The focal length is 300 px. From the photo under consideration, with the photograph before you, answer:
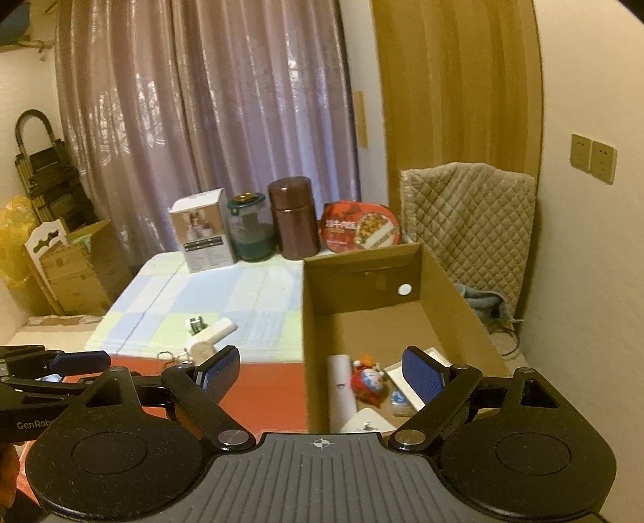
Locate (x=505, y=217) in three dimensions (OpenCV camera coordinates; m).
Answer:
(0.524, -0.177, 0.726)

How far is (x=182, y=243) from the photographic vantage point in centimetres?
73.4

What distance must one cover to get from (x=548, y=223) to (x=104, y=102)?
2.274 m

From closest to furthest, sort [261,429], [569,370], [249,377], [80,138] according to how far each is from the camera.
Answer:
[261,429] < [249,377] < [569,370] < [80,138]

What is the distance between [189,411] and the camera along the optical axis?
66mm

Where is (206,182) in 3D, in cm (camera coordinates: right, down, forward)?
(-62.3, -53.2, 151.2)

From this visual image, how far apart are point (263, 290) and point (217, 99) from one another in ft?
4.001

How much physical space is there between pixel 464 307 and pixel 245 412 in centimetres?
35.0

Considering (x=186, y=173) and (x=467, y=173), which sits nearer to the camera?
(x=467, y=173)

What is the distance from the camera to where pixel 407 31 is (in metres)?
0.534

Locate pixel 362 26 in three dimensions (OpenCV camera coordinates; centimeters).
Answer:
(12.6, -74.8, 65.4)

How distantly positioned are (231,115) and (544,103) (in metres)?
1.425

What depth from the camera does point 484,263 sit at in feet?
2.611

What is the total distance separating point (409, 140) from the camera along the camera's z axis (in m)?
0.699

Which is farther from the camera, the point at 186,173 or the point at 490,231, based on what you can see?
the point at 186,173

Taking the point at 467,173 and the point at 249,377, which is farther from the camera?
the point at 467,173

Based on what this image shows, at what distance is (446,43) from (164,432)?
0.875 metres

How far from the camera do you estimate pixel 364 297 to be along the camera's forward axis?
559mm

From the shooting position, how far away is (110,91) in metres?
1.217

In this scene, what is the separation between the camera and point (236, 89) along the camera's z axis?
1317mm

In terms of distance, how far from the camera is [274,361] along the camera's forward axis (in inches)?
19.74

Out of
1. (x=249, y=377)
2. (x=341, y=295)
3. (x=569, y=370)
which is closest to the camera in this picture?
(x=249, y=377)

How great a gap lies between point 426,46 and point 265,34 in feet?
3.417
